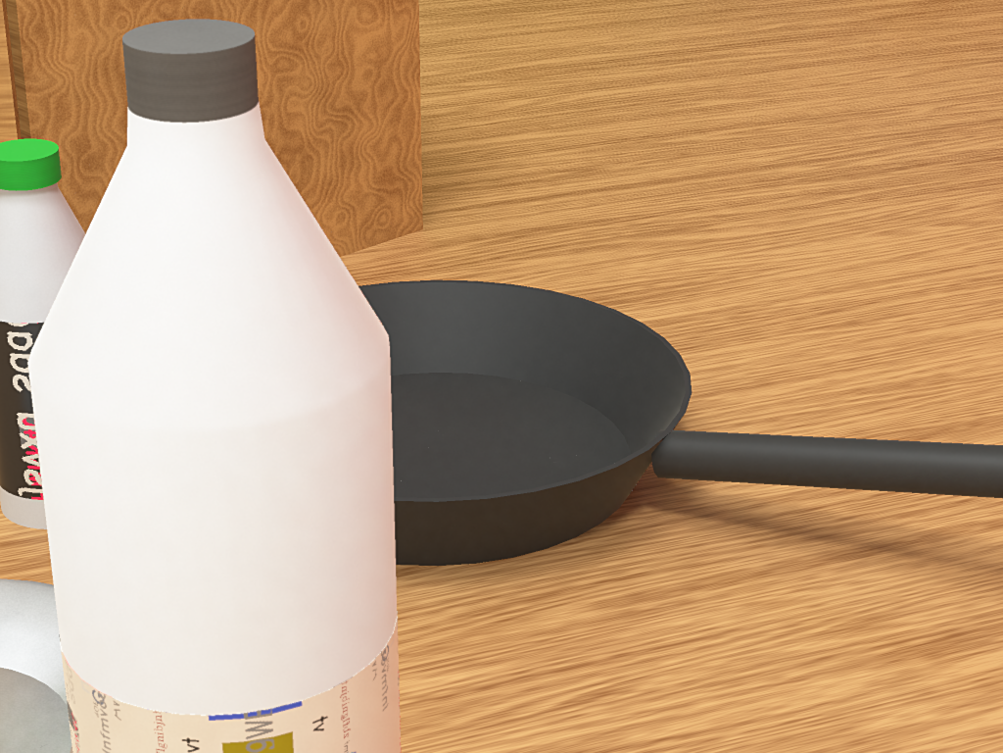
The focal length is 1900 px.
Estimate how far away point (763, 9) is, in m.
1.691
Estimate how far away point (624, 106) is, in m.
1.429
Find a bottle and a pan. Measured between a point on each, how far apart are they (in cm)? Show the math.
Bottle: pixel (215, 440), depth ~ 43.1 cm
Pan: pixel (575, 414), depth ~ 95.0 cm
Gap across the image ~ 10.2 cm
Depth gap = 95.0 - 43.1 = 51.9 cm
Distance = sqrt(gap across the image**2 + depth gap**2) = sqrt(10.2**2 + 51.9**2) = 52.9 cm
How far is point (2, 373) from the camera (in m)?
0.825
